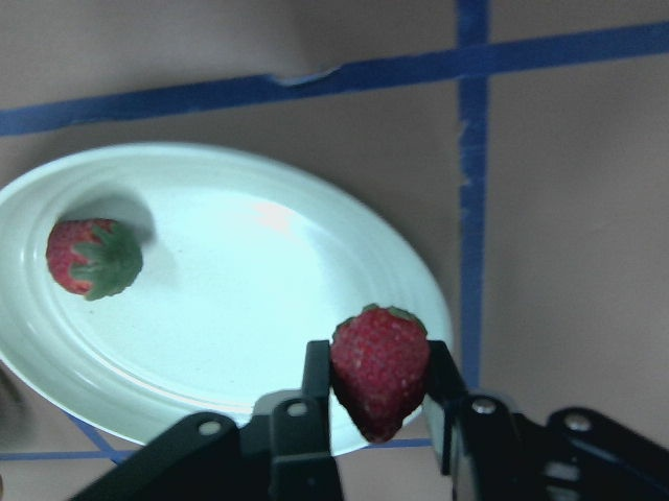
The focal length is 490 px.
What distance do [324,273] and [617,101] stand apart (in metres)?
0.121

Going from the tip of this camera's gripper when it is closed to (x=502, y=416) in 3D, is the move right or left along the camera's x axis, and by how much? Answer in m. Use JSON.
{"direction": "right", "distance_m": 0.023}

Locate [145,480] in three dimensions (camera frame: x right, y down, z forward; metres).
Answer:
(-0.035, 0.041, 0.087)

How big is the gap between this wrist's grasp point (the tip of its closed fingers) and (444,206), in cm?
6.7

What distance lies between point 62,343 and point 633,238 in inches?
10.05

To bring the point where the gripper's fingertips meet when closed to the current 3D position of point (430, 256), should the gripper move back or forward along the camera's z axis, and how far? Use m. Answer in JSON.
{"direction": "forward", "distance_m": 0.043}

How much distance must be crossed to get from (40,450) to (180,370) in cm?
16.5

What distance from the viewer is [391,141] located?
16.8 centimetres

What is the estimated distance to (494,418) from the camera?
4.16 inches

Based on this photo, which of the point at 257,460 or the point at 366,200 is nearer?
the point at 257,460

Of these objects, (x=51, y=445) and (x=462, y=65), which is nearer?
(x=462, y=65)

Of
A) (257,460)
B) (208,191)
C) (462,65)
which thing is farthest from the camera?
(208,191)

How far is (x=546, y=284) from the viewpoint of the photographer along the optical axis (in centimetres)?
21.1

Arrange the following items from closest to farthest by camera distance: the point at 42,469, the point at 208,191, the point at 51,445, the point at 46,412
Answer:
the point at 208,191 < the point at 46,412 < the point at 51,445 < the point at 42,469

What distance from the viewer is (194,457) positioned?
0.308 feet

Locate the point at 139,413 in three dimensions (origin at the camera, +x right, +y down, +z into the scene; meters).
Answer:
(-0.109, 0.088, 0.261)

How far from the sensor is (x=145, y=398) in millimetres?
259

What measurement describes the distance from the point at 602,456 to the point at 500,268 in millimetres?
118

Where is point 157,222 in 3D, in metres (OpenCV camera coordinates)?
(-0.072, -0.010, 0.189)

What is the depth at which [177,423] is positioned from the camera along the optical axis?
0.349 ft

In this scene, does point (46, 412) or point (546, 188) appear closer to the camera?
point (546, 188)

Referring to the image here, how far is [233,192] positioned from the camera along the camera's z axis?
174 mm

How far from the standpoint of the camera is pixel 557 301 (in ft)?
0.713

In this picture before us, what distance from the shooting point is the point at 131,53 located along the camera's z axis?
151 mm

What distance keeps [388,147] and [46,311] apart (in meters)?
0.168

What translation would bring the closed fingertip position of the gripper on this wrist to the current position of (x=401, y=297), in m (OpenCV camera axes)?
(0.013, -0.019, 0.042)

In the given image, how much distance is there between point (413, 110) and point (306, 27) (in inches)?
1.67
